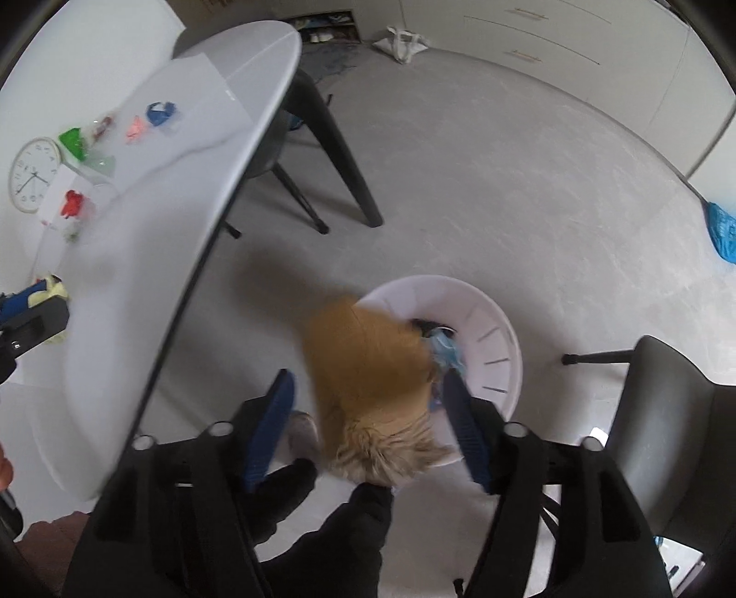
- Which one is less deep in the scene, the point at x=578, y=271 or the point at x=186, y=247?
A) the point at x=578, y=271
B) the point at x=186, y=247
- B
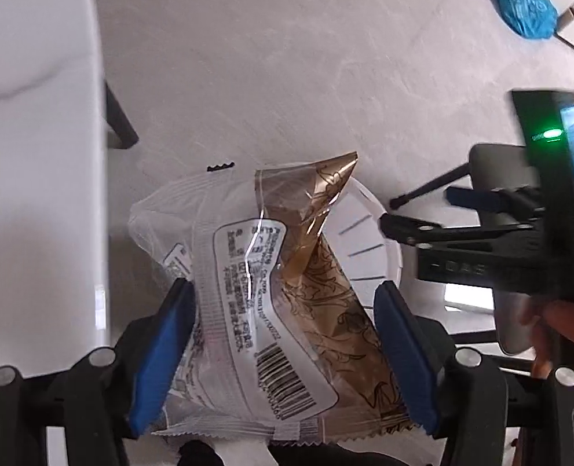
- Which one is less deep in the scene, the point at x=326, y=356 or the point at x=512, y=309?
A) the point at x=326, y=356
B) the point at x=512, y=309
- A
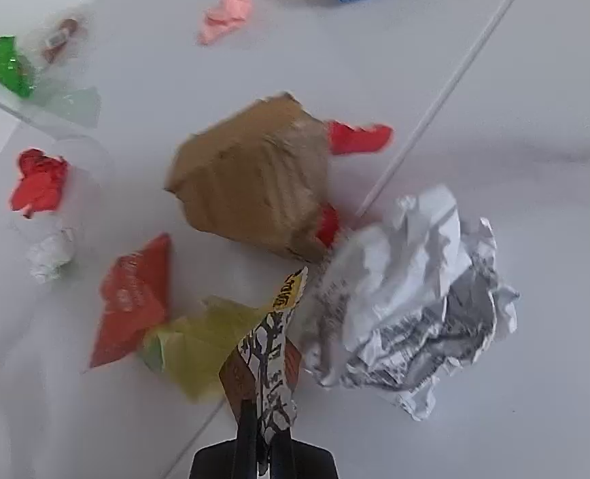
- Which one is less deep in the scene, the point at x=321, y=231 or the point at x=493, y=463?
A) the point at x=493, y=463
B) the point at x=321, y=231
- A
